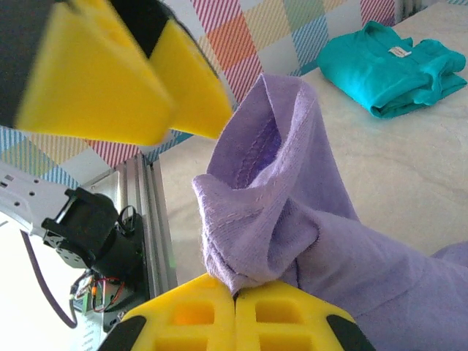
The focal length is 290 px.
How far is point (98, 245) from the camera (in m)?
0.360
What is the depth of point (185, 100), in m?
0.147
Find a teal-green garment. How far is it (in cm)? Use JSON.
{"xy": [390, 84], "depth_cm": 42.3}
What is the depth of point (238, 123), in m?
0.112
